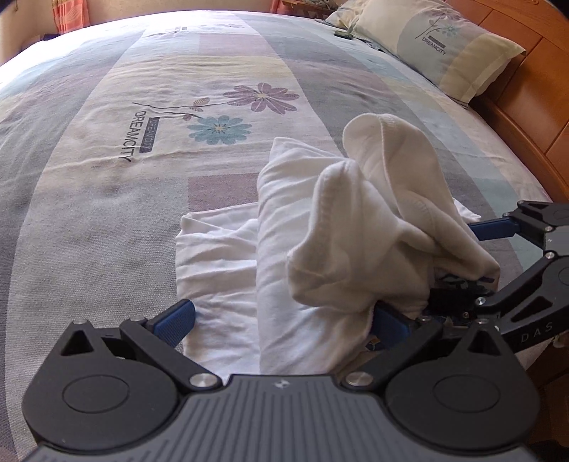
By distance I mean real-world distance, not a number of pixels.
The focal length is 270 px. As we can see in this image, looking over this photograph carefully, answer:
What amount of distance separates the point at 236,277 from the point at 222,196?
0.089 m

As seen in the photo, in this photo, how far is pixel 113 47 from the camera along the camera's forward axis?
42.9cm

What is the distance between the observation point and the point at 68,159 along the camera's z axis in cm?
20.7

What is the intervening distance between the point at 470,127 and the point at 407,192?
0.644m

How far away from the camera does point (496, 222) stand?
179mm

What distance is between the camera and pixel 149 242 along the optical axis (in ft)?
0.594

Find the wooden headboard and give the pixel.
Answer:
[526, 96]

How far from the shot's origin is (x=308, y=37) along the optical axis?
0.656m

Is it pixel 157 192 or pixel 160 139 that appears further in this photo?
pixel 160 139

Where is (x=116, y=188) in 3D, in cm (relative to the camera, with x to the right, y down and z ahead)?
(-14.9, -4.7, 20.3)

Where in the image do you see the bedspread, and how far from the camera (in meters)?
(106, 199), 0.195 meters

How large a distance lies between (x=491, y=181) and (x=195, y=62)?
58.8 centimetres

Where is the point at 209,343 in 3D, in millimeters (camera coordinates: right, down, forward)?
(-39, 56, 134)

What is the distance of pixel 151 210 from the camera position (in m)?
0.197

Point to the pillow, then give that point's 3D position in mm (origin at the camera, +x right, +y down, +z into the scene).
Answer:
(437, 50), at (505, -614, 575)

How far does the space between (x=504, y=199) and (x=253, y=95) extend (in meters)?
0.461

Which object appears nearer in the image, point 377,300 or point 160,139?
point 377,300

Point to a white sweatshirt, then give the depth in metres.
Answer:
(320, 256), 0.095 metres

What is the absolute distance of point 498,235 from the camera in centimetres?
18.2

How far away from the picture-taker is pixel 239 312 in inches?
5.75

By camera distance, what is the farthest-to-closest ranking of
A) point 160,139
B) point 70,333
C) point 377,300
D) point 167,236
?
point 160,139, point 167,236, point 377,300, point 70,333
